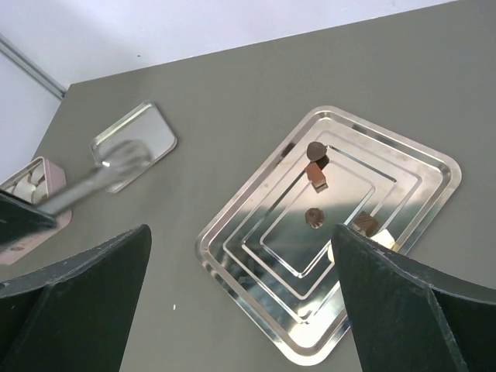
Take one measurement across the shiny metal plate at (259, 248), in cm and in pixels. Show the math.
True size ~ 34.8 cm
Opposite edges: (248, 315), (389, 131)
Size in pixels = sqrt((389 - 248)**2 + (315 - 131)**2) = 232 px
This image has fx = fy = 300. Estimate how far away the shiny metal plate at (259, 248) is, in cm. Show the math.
Distance = focal length * true size / size in pixels = 300 * 34.8 / 232 = 45.0 cm
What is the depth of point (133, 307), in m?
0.126
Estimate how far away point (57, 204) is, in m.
0.356
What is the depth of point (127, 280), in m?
0.118
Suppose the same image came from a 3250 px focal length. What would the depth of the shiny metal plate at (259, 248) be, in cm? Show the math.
Distance = focal length * true size / size in pixels = 3250 * 34.8 / 232 = 487.5 cm
